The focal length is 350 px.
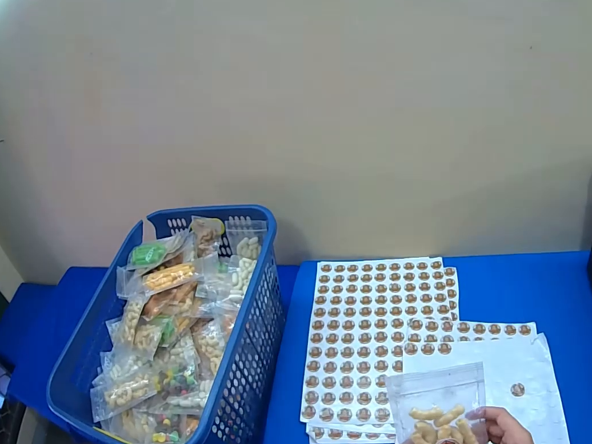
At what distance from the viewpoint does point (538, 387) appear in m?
0.559

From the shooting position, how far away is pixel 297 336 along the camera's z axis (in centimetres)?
82.6

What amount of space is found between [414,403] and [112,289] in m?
0.773

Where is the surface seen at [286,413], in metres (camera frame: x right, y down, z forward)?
(-0.043, 0.402, 0.674)

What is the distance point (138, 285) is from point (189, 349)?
0.215 m

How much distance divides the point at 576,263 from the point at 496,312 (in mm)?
335

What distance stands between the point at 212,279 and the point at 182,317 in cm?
10.9

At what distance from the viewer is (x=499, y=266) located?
0.854 m

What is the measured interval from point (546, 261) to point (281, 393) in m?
0.811

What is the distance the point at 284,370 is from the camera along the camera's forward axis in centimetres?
76.5

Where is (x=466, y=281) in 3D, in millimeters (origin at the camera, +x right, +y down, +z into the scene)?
(452, 158, 846)

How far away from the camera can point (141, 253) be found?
81.9 cm

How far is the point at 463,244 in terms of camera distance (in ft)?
2.868

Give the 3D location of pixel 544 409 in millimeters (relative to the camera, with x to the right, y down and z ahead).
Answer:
(499, 399, 518)

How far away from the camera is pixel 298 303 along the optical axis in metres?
0.907

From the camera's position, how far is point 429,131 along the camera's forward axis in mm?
726

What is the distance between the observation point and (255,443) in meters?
0.612

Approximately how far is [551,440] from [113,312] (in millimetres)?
1030
